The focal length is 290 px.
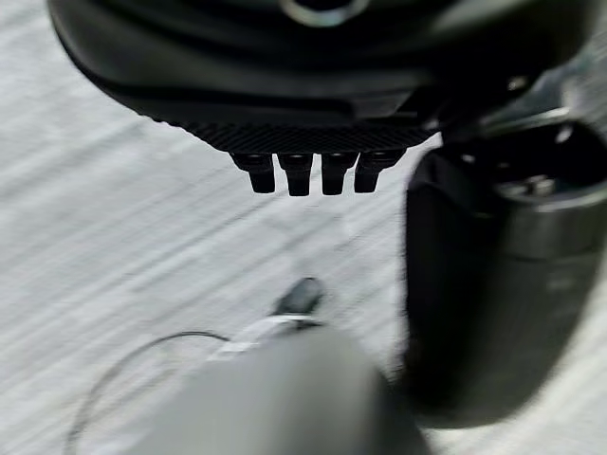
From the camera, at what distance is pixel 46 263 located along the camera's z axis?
0.561 meters

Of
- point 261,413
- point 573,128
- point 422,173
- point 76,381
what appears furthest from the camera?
point 76,381

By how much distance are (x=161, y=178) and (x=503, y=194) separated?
65.3cm

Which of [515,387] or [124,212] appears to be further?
[124,212]

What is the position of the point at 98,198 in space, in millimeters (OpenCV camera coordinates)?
(-443, -79, 585)

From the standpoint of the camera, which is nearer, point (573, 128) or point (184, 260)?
point (573, 128)

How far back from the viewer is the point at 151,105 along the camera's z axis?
5.8 cm

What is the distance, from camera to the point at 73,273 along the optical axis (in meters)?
0.564

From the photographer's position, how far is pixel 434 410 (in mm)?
137

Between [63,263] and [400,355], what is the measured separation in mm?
683

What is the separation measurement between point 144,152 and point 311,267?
0.426m

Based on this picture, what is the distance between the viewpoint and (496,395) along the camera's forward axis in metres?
0.122

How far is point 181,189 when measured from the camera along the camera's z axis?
23.84 inches

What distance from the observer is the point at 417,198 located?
0.360 ft

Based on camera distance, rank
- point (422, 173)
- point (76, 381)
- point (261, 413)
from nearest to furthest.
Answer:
1. point (422, 173)
2. point (261, 413)
3. point (76, 381)

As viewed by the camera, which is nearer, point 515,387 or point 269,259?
point 515,387

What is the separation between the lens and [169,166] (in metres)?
0.608

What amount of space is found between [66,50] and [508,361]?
0.156 meters

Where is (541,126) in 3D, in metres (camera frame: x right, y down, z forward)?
(0.061, -0.030, 0.078)

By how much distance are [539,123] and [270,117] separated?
66mm

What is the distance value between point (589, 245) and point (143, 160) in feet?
2.299

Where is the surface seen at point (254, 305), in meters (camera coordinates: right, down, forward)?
(-0.129, 0.140, 0.595)

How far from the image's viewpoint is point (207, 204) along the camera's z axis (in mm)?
608
